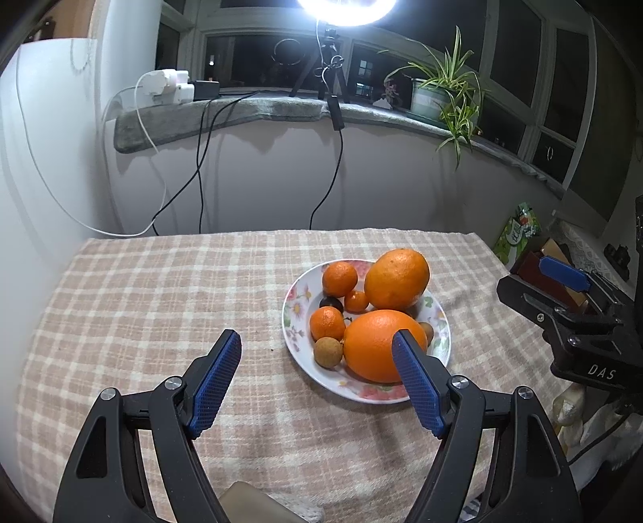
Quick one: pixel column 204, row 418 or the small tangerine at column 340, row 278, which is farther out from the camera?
The small tangerine at column 340, row 278 is further.
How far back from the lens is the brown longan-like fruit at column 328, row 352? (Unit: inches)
It's about 7.7 inches away.
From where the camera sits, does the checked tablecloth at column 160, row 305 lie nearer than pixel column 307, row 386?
No
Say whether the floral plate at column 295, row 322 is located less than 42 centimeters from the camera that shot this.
Yes
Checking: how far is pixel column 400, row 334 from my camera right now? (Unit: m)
Around 0.110 meters.
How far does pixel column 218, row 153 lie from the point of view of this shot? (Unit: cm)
Around 41.8 centimeters.
